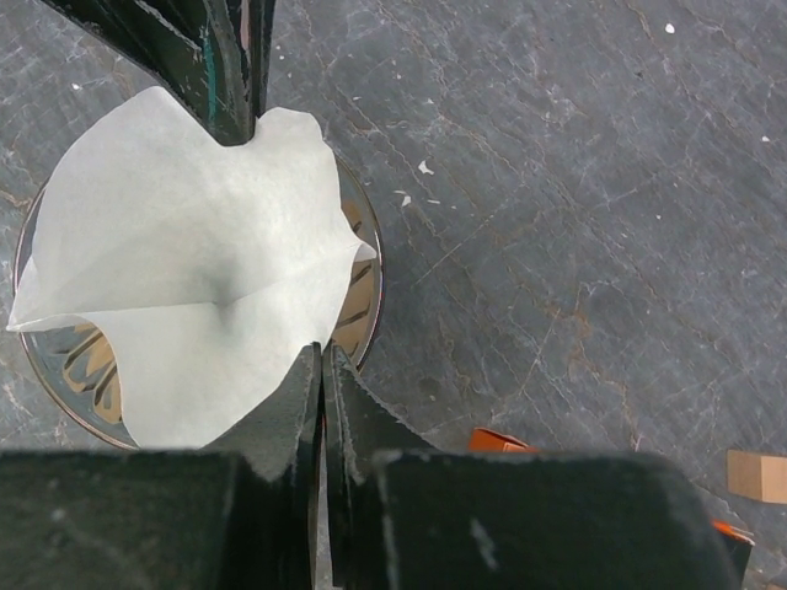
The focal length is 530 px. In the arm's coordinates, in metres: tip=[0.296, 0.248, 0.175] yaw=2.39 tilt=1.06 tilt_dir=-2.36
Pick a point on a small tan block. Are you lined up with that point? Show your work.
Small tan block: pixel (766, 478)
Spot straight below the gripper: (306, 372)
Error right in the image ~ 0.258 m
Error up in the image ~ -0.059 m
Image right, in the arm's axes = (cos(yaw), sin(yaw)) = (cos(2.39), sin(2.39)) = (-0.731, 0.683)
Image up, in the arm's axes = (-sin(yaw), cos(yaw)) = (-0.683, -0.731)
Move = error right * image right + error up * image up = 0.258 * (-0.731, 0.683) + (-0.059) * (-0.683, -0.731) = (-0.148, 0.219) m
New position = tip + move = (0.296, 0.248) + (-0.148, 0.219) = (0.148, 0.467) m
Length of the move = sqrt((-0.148)**2 + 0.219**2) = 0.264 m
Lined up (within 0.02 m)? 0.264 >= 0.02, so no
